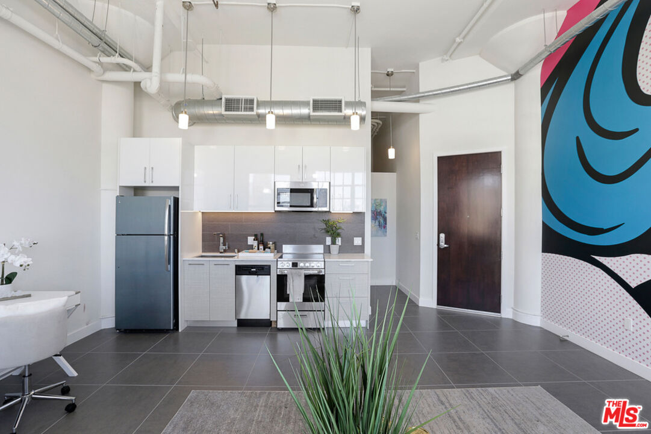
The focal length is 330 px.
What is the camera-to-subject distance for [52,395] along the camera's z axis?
8.73 ft

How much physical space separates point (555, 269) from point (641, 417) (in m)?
1.97

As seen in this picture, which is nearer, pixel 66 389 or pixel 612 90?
pixel 66 389

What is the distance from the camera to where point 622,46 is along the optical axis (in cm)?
334

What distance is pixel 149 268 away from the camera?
14.0 ft

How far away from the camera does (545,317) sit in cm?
443

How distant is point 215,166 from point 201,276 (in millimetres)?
1578

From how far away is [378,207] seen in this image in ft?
23.2

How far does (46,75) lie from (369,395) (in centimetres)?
462

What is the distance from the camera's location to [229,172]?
4727 mm

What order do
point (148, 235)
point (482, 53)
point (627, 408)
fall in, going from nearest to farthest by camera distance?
point (627, 408) → point (148, 235) → point (482, 53)

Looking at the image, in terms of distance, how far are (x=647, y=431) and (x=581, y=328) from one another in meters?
1.60

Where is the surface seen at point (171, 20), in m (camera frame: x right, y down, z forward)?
(-2.03, -2.58, 4.29)

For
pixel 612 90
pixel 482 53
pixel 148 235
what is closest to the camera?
pixel 612 90

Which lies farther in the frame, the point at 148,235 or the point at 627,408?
the point at 148,235

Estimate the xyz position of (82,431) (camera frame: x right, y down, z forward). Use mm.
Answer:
(-1768, 1560, 2361)

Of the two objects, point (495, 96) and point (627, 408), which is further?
point (495, 96)

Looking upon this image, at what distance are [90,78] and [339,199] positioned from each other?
3643 millimetres

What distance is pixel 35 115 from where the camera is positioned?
11.3 ft

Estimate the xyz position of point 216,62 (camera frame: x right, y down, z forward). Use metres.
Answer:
(-1.71, -2.42, 5.11)

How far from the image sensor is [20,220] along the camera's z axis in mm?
3271

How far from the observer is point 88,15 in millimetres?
3812

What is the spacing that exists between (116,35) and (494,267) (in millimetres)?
6105
